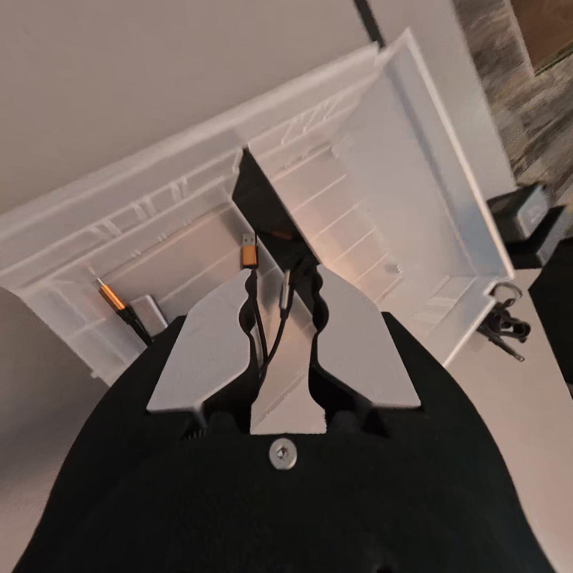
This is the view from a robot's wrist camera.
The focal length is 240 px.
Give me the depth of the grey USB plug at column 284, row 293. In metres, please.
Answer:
0.20
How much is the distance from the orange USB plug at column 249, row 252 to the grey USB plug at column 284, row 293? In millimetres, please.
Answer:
52
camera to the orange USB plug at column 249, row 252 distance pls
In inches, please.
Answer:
8
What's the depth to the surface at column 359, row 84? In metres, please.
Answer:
0.18
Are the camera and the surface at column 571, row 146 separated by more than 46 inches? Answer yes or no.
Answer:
yes
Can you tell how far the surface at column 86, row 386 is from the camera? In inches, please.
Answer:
7
